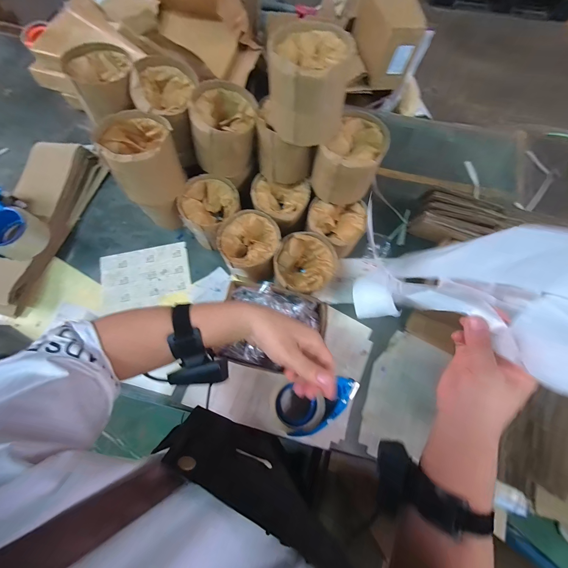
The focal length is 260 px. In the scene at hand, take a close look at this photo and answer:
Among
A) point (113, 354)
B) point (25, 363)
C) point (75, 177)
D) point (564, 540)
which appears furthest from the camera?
point (564, 540)

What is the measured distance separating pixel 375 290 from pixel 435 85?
6.956ft

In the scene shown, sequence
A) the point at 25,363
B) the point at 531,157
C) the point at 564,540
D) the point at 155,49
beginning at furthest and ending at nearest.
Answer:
the point at 564,540, the point at 531,157, the point at 155,49, the point at 25,363

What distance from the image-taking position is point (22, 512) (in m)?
0.147

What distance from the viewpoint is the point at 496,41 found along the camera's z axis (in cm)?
164.9

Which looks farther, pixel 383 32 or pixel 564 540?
pixel 564 540

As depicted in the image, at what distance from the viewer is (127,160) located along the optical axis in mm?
415

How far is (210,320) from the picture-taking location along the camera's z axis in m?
0.314

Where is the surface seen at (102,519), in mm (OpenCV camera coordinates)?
(-113, 147, 165)

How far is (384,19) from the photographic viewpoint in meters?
0.639

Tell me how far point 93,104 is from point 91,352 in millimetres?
489

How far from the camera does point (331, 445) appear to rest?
0.511 m

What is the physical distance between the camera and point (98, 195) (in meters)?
0.634

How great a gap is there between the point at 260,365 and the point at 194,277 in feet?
0.886

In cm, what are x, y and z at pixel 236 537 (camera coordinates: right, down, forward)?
(-3.4, 18.0, 18.8)

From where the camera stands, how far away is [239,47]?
2.106 ft

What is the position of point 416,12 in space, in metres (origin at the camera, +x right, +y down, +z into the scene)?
(0.317, -0.648, 0.631)

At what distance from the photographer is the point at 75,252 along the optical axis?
588 millimetres

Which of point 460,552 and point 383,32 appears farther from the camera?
point 383,32

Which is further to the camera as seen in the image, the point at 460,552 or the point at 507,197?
the point at 507,197

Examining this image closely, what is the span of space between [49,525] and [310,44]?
579mm

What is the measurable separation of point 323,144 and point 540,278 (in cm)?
35.3

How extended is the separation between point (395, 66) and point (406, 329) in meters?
0.690
